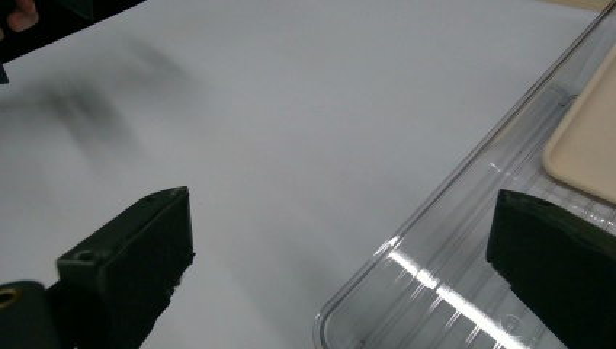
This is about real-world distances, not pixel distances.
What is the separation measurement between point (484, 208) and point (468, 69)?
0.13 metres

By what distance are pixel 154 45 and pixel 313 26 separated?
20.1 centimetres

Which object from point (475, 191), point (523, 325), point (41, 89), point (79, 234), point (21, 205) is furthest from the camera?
point (41, 89)

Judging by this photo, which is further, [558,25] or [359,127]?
[558,25]

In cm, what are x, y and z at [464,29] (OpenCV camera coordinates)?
(14.5, -13.4, 29.1)

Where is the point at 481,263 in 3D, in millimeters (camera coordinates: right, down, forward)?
(92, 48, 166)

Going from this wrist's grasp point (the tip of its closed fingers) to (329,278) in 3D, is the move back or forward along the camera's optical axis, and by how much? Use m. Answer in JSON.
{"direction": "forward", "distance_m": 0.065}

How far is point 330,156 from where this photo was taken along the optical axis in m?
0.23

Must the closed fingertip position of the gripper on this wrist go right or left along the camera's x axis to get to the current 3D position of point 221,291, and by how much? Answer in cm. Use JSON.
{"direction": "left", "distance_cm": 5.9}

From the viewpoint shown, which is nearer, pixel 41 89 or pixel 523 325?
pixel 523 325

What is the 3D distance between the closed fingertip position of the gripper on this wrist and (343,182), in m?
0.10

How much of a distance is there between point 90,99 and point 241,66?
173mm

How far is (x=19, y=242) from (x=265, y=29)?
11.88 inches

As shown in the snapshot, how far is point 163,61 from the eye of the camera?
36.2cm

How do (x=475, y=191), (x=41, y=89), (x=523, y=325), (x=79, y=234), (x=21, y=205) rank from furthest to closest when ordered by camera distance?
(x=41, y=89) > (x=21, y=205) > (x=79, y=234) > (x=475, y=191) > (x=523, y=325)

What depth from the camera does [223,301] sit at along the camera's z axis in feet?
0.59

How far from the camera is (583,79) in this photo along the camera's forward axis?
0.23 m

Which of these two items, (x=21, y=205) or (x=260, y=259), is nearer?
(x=260, y=259)

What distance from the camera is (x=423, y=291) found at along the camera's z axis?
0.16 meters

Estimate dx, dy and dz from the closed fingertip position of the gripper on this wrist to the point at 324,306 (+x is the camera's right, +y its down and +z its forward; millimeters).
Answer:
(0, 63, 55)

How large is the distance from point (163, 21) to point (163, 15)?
0.02 meters

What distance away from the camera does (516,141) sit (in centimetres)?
20.8

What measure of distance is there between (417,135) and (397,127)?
17mm

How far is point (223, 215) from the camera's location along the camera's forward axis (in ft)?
0.71

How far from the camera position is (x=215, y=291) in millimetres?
186

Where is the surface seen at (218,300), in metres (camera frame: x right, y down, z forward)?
(-0.051, 0.073, 0.182)

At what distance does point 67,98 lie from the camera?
13.93 inches
